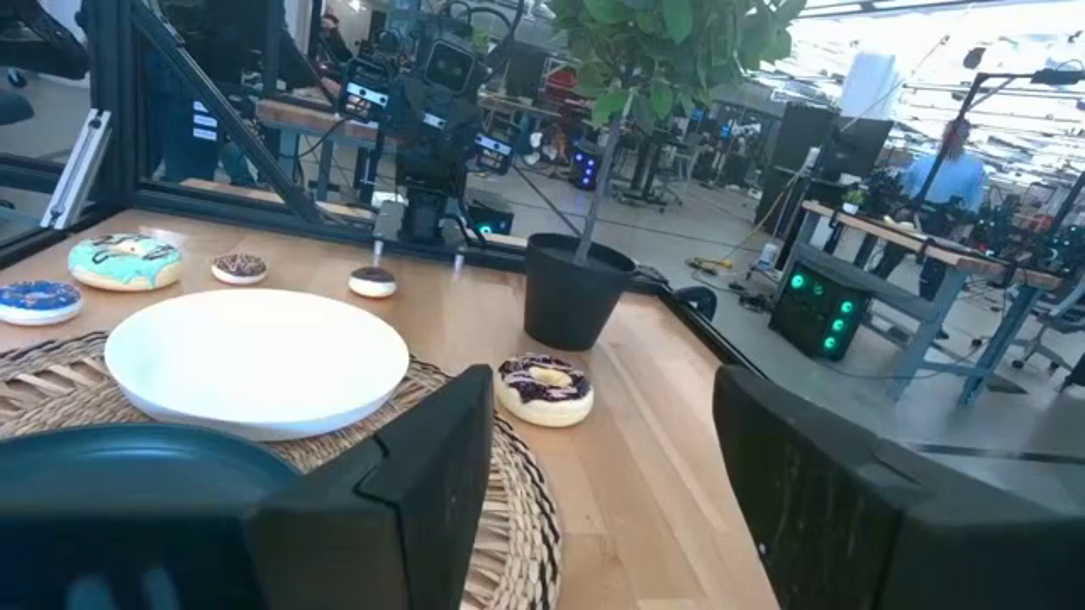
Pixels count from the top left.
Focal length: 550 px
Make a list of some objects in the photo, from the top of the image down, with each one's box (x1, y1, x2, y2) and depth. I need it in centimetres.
potted plant: [524, 0, 805, 351], 45.6 cm
donut: [68, 234, 181, 291], 47.6 cm
donut: [212, 254, 268, 285], 54.8 cm
black computer tower: [770, 263, 870, 361], 369.7 cm
donut: [348, 266, 397, 298], 59.3 cm
white plate: [105, 290, 409, 441], 41.0 cm
woven placemat: [0, 332, 561, 610], 30.8 cm
donut: [495, 354, 593, 427], 44.2 cm
dark teal plate: [0, 424, 298, 513], 27.6 cm

